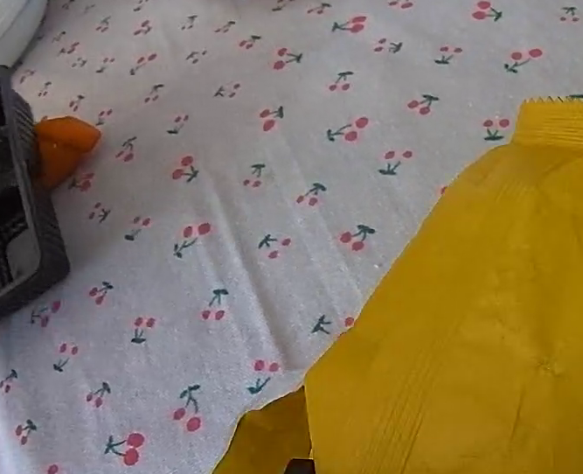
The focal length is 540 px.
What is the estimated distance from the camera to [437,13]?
27.9cm

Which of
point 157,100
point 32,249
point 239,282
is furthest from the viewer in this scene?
point 157,100

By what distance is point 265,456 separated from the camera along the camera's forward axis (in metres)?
0.12

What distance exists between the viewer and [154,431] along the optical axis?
20.7cm

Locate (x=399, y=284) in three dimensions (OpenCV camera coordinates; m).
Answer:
(0.019, 0.008, 0.108)

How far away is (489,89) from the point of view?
0.24 meters

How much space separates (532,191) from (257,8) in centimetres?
28.1

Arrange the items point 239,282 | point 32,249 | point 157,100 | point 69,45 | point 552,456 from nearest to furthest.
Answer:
point 552,456, point 239,282, point 32,249, point 157,100, point 69,45

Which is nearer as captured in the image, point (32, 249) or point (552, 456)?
point (552, 456)

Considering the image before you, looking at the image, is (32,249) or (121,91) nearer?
(32,249)

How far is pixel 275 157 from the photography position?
26.0 centimetres

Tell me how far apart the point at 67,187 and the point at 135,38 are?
0.12 meters

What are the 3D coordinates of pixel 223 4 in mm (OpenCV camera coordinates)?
(-45, -139, 359)

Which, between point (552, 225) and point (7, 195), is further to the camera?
point (7, 195)

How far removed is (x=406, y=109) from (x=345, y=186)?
1.70 inches

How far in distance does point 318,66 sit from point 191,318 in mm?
133

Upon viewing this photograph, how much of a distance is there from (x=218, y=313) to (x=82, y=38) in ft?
0.93

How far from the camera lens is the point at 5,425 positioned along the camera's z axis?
24.4cm

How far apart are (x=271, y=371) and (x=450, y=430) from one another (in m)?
0.12

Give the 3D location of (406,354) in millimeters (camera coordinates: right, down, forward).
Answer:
(18, 19, 99)

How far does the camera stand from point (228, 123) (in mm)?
287

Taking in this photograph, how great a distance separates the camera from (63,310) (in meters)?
0.26

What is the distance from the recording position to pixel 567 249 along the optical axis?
89mm
